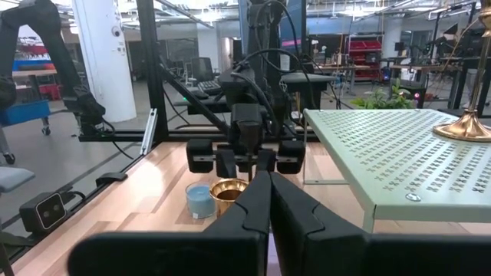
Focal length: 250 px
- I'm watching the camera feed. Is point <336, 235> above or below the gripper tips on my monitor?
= below
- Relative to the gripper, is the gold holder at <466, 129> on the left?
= no
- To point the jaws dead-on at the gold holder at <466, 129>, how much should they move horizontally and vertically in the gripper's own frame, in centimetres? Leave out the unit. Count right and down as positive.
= [25.2, 3.7]
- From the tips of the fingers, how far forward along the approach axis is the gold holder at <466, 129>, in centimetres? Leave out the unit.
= 18.5
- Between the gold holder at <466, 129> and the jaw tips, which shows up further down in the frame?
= the jaw tips
